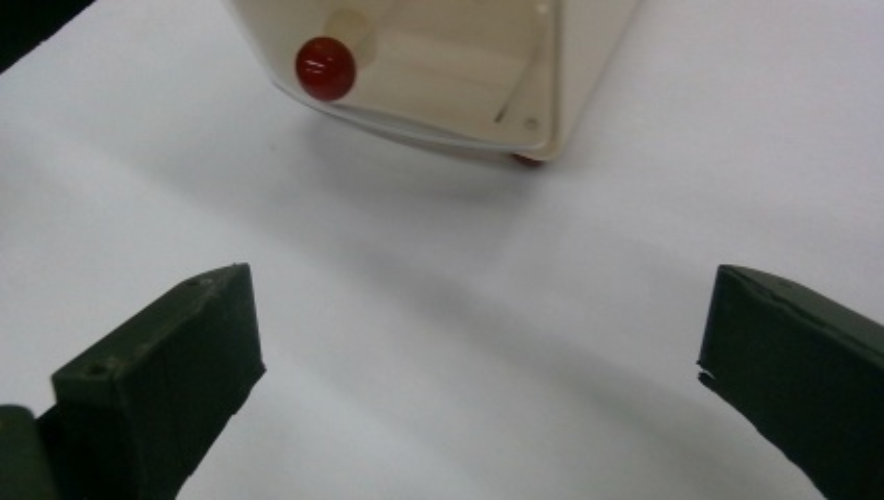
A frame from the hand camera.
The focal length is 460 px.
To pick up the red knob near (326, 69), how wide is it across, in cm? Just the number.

1.7

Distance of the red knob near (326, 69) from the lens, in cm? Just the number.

12.9

